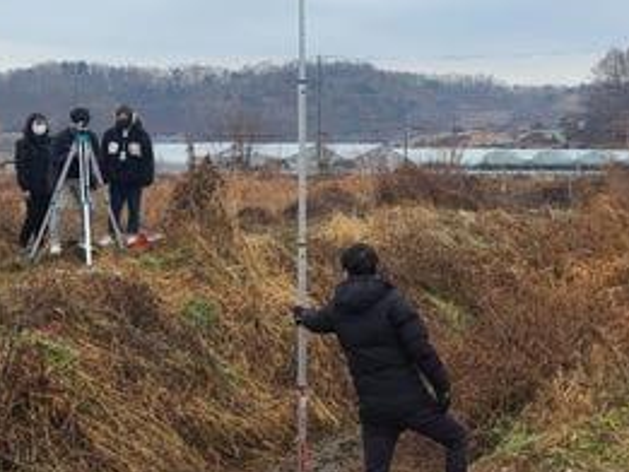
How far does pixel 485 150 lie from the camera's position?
171 feet

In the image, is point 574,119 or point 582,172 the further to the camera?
point 574,119

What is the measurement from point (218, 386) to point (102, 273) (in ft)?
5.42

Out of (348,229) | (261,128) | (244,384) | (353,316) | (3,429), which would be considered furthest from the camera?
(261,128)

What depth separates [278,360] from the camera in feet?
37.5

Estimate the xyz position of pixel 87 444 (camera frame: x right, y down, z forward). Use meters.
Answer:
(-1.59, 1.47, 8.32)

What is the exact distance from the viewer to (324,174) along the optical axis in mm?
32480

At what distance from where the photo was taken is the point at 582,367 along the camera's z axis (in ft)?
29.8

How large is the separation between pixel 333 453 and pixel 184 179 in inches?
295

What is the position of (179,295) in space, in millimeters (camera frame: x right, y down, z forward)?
(-1314, 576, 11481)

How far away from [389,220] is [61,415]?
31.2ft

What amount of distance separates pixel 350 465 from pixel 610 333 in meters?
2.46

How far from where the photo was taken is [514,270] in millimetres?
15002

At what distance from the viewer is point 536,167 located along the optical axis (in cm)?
4140

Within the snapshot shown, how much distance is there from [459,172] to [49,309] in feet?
56.7

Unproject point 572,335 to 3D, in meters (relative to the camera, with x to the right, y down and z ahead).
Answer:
(2.18, 0.85, 9.74)

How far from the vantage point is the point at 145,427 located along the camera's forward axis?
8.97 meters

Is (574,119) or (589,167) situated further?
(574,119)

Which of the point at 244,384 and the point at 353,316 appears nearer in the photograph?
the point at 353,316

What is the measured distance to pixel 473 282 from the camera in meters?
14.9

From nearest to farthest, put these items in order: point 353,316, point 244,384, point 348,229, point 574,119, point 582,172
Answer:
1. point 353,316
2. point 244,384
3. point 348,229
4. point 582,172
5. point 574,119

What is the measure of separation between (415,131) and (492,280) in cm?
3772

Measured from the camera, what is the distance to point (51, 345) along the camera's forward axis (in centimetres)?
891
